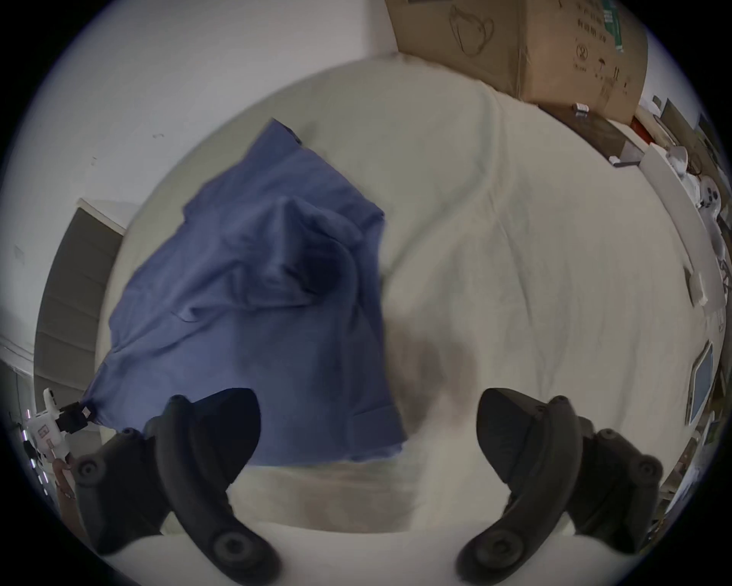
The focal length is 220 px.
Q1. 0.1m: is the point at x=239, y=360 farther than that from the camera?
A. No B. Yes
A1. B. Yes

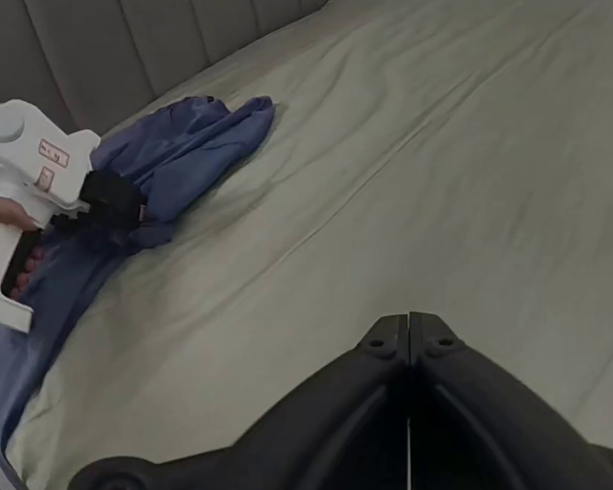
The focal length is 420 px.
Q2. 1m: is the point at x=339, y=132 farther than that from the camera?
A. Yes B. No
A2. B. No

